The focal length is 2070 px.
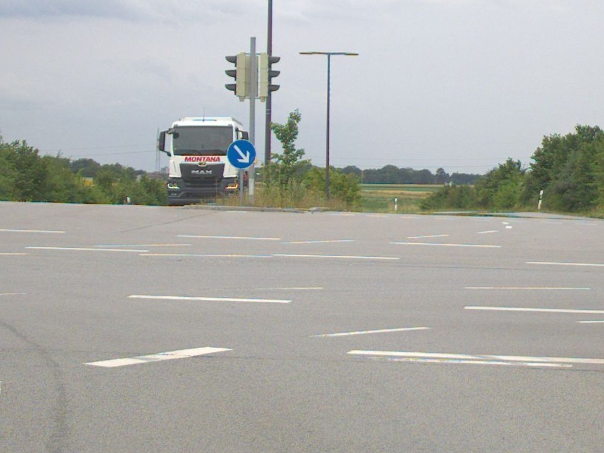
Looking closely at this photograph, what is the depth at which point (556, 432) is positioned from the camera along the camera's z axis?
1088 centimetres

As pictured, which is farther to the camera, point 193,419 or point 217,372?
point 217,372

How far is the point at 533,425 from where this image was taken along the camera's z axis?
11.1 metres

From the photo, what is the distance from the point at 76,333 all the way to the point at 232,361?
1803mm

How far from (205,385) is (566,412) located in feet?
7.15

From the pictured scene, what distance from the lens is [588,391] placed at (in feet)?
41.2

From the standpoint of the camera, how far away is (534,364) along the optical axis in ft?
45.6

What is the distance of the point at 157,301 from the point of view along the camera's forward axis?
1788cm

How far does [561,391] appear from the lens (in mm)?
12558

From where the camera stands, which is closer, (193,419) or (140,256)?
(193,419)

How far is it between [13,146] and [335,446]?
66.8 meters

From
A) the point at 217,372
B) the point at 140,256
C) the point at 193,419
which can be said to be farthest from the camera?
the point at 140,256

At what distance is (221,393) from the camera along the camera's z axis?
476 inches

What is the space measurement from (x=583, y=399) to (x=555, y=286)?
8.16 meters

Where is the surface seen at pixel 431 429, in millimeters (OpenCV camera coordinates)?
(680, 1065, 10926)

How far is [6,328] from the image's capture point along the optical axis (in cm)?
1518

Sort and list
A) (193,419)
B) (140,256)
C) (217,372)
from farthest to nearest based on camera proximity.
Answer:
(140,256) → (217,372) → (193,419)

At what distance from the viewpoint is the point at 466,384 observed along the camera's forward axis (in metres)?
12.7

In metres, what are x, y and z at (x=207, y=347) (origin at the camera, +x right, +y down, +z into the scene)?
(-0.65, 0.83, 14.44)

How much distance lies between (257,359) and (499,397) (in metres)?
2.10

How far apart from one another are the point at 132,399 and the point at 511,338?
15.1 ft

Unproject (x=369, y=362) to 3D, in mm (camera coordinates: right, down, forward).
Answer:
(452, 897, 13796)
